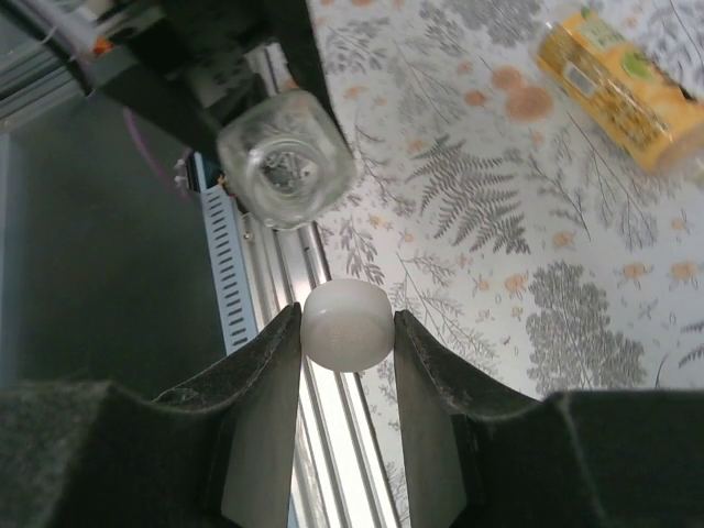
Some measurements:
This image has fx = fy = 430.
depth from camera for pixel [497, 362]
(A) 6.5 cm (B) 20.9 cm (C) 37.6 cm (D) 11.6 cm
C
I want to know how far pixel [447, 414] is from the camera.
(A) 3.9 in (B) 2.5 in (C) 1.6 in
B
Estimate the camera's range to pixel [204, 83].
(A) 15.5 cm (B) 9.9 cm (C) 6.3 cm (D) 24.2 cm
D
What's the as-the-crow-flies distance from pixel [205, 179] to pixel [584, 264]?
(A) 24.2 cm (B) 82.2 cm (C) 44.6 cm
C
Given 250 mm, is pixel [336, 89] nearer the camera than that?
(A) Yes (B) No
B
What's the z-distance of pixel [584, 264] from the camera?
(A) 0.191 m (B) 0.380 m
B
